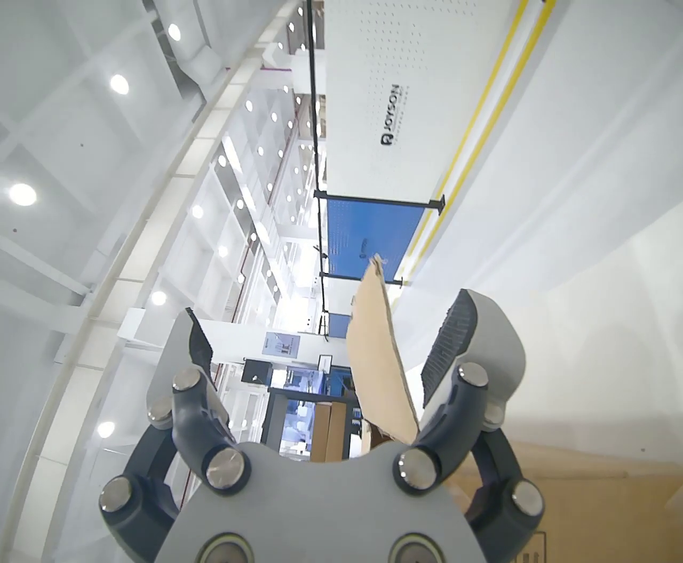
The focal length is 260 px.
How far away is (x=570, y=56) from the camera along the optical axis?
0.916 metres

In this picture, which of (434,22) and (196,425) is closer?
(196,425)

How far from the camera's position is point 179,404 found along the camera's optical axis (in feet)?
0.233

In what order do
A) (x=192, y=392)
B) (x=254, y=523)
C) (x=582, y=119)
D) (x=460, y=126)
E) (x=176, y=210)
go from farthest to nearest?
1. (x=176, y=210)
2. (x=460, y=126)
3. (x=582, y=119)
4. (x=192, y=392)
5. (x=254, y=523)

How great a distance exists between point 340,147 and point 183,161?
134.40 inches

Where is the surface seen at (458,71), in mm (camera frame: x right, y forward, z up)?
(596, 1179, 1023)

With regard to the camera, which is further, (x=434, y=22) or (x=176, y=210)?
(x=176, y=210)

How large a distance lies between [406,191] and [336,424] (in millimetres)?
1452

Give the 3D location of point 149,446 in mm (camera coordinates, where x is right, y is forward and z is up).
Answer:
(-54, 72, -48)

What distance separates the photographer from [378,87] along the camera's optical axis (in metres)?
1.248

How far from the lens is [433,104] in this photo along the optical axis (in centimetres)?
130.0

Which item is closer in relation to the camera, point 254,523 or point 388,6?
point 254,523

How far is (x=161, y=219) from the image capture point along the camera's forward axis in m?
3.468

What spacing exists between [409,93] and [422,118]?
152 mm

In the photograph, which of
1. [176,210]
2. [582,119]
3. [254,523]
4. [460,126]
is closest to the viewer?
[254,523]

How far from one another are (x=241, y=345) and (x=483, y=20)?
373.4 centimetres

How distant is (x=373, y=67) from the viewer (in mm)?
1181

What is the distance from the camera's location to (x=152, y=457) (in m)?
0.070

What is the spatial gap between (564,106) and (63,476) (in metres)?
4.948

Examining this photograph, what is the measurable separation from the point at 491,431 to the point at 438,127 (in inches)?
66.01

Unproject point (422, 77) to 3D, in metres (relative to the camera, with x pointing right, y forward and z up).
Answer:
(0.429, 1.205, 1.004)

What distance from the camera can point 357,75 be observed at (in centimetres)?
121.1

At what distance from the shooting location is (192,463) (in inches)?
2.39
